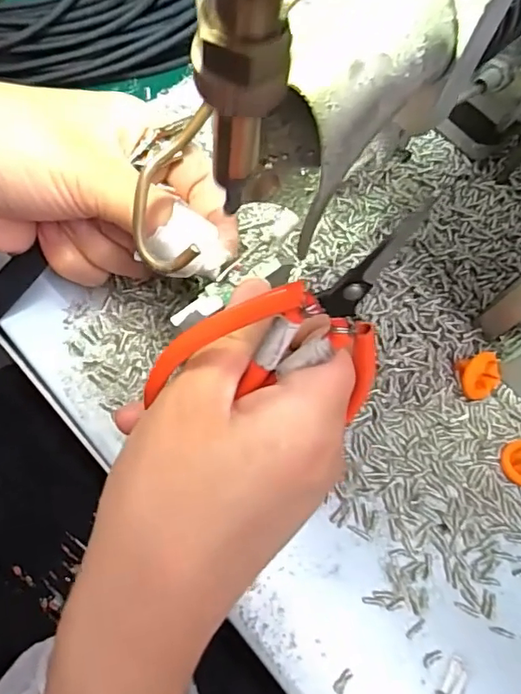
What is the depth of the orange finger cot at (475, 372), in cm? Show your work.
Endpoints: (474, 355), (486, 398)
Actual size ≈ 1.9 cm
Size in the image = √((486 - 474)² + (398 - 355)²) = 45 px
Focal length ≈ 530 px
Distance from the camera = focal length × actual size / size in the image = 530 × 1.9 / 45 = 22.4 cm
